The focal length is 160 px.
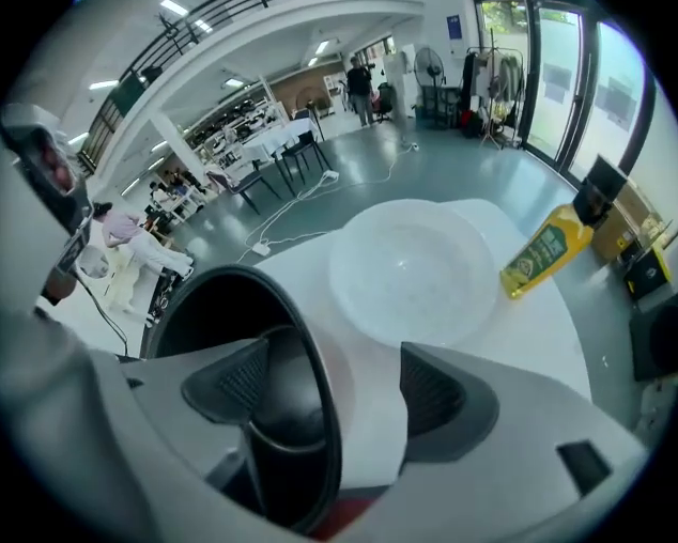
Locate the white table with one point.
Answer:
[530, 340]

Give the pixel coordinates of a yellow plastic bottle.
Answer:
(546,253)

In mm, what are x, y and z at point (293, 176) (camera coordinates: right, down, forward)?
(-680, -1421, 2155)

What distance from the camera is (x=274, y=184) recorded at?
221.9cm

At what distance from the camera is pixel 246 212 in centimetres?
200.2

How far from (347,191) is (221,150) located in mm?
3170

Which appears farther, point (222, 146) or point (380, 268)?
point (222, 146)

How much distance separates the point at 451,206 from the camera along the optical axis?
271mm

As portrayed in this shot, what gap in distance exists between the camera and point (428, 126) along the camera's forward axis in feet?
7.401

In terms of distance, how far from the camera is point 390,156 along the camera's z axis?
1852 mm

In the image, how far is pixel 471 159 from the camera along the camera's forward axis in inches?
57.50

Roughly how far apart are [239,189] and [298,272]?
6.030ft

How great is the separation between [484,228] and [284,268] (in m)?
0.384

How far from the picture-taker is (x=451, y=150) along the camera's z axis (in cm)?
165.3

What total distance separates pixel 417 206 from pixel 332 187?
1.744 metres

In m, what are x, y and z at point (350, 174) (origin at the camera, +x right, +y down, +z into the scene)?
(0.142, -1.191, 1.799)

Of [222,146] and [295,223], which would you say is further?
[222,146]

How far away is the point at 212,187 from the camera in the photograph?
139.7 centimetres
